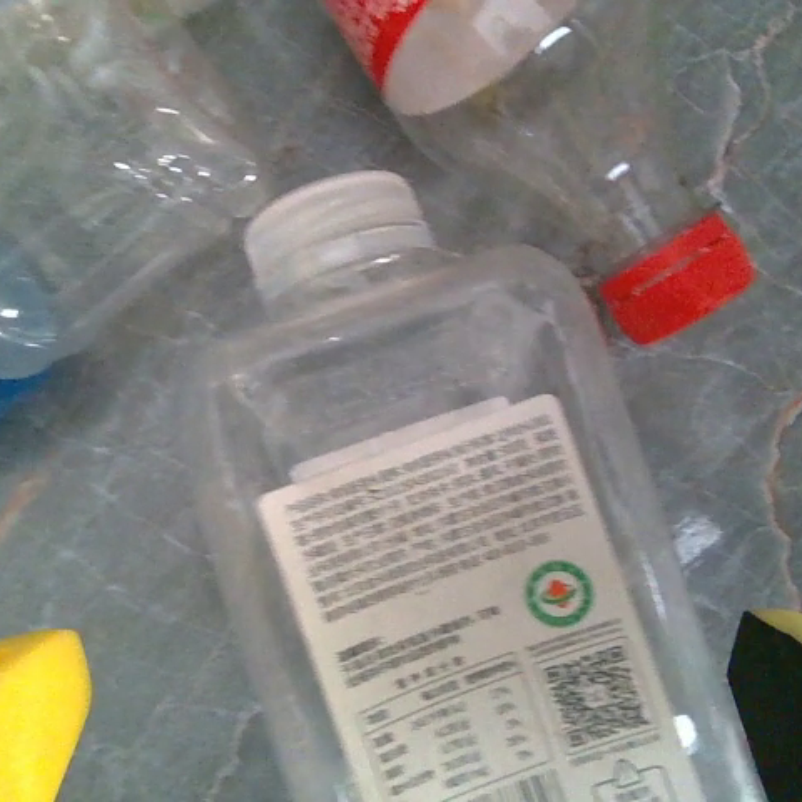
Is the barcode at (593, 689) closer to the image's right edge than to its left edge? Answer: Yes
In a left-right mirrored copy of the photo, which side of the barcode is the white cap at (348, 218) on, right or left? Answer: Right
Suppose the image is a map with north at the bottom. Is the white cap at (348, 218) north of the barcode? Answer: No
